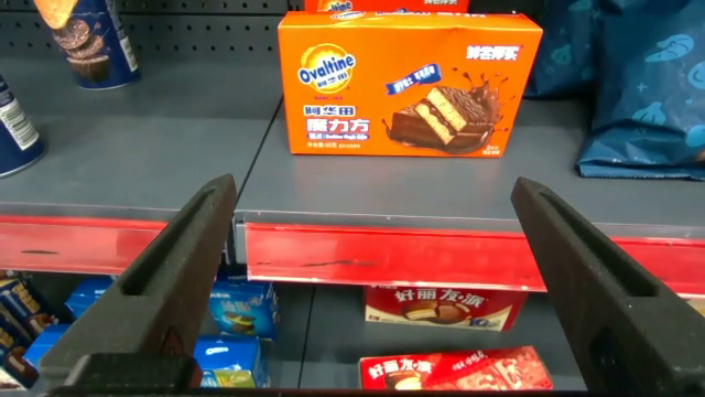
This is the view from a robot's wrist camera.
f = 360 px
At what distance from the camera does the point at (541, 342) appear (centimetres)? It's about 63.3 cm away.
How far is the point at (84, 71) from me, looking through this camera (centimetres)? 38.3 cm, roughly.
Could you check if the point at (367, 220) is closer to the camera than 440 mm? yes
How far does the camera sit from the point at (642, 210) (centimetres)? I'd say 25.6 cm.
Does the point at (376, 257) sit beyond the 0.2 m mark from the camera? yes
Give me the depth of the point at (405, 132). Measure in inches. Estimated at 11.7 in.
